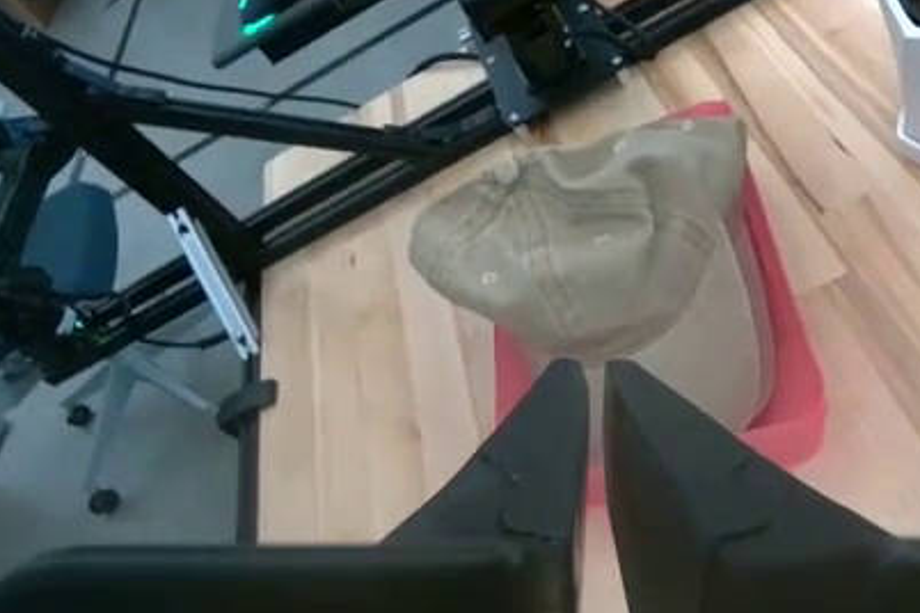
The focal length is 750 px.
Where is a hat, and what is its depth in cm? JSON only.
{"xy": [584, 248], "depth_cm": 40.4}
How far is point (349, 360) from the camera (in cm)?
63.2
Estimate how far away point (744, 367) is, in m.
0.427
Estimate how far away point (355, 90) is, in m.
2.556
